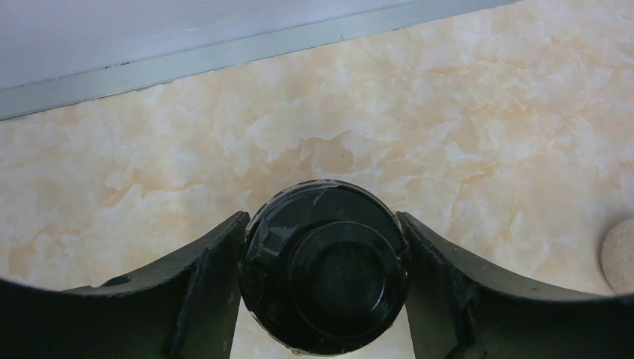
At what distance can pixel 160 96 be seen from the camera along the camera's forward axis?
21.9cm

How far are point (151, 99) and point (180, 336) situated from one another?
19.1cm

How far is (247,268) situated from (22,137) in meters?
0.205

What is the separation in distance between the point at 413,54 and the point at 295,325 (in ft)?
0.695

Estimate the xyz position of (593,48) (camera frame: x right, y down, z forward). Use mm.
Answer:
(217, -105, 256)

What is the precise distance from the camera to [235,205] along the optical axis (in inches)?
8.33

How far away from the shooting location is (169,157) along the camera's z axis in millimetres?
213

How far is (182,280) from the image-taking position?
0.076 m

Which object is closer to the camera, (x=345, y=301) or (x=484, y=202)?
(x=345, y=301)

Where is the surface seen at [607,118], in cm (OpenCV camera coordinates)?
(22.1, -4.7, 24.7)

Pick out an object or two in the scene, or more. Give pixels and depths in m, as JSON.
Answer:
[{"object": "black-lidded condiment bottle", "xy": [325, 265], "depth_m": 0.099}]

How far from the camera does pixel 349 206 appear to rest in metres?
0.110

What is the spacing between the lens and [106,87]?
0.222 meters

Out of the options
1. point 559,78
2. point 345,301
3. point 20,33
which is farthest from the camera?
point 559,78

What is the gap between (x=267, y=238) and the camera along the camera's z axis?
0.344 ft

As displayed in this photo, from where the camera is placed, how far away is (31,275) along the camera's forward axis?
19.4 cm

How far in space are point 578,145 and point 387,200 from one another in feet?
0.509

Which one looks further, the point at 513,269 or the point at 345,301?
the point at 513,269
